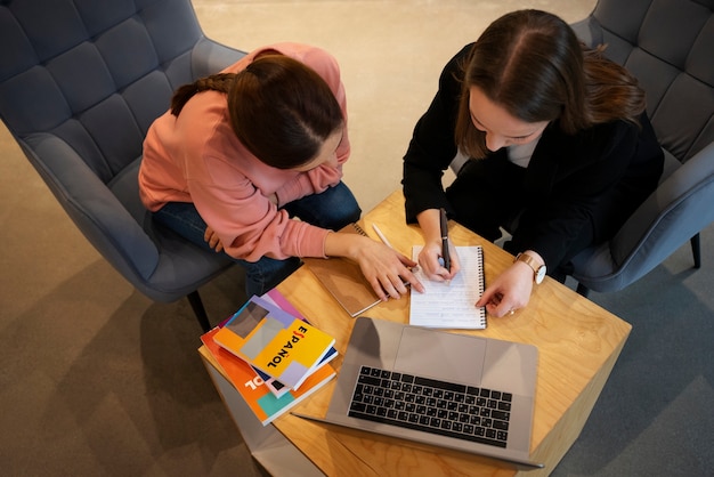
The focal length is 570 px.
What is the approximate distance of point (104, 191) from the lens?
1.33m

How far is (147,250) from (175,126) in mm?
309

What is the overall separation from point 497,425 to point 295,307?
0.47 meters

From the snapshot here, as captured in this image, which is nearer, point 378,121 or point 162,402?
point 162,402

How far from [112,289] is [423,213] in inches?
47.9

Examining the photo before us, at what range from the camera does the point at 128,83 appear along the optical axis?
1622mm

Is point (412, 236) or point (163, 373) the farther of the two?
point (163, 373)

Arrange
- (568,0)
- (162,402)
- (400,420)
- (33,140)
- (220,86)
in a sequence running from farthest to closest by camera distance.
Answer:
1. (568,0)
2. (162,402)
3. (33,140)
4. (220,86)
5. (400,420)

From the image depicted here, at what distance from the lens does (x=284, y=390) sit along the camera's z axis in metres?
1.06

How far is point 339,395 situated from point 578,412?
1.66ft

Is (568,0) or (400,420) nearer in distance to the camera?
(400,420)

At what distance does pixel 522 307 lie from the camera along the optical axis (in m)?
1.16

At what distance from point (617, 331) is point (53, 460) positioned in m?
1.52

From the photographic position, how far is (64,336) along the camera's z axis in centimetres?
185

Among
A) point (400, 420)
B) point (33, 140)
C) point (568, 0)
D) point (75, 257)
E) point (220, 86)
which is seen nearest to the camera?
point (400, 420)

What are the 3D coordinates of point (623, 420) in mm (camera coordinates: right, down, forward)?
(721, 493, 1537)

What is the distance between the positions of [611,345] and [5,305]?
1.90 m

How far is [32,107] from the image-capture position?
1.43m

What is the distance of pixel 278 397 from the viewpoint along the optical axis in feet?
3.48

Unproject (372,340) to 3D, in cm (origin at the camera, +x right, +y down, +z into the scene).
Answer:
(3, 20, 112)

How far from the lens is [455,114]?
1328mm

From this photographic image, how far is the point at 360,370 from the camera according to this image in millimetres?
1083

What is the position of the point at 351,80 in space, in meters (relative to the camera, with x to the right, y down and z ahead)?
(-0.02, -0.72, 2.60)
